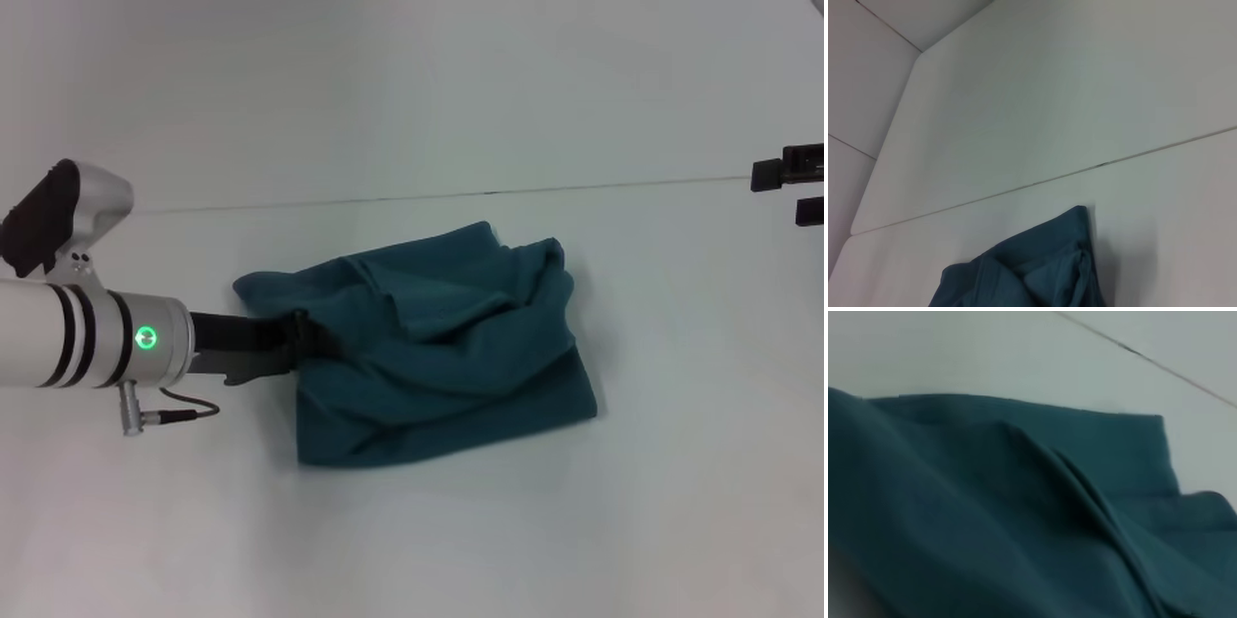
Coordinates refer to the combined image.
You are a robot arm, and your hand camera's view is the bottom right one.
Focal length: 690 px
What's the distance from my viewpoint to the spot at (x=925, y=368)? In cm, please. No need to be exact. Around 28 centimetres.
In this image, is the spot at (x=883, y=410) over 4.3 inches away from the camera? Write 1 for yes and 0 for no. 1
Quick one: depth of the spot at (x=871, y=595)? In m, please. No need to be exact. Around 0.22 metres.
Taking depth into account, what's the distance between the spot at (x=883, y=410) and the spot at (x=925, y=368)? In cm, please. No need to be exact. About 4 centimetres apart.
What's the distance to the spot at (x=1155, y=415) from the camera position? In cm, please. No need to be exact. Estimated at 40 centimetres.
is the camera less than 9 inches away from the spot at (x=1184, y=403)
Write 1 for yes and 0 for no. 0
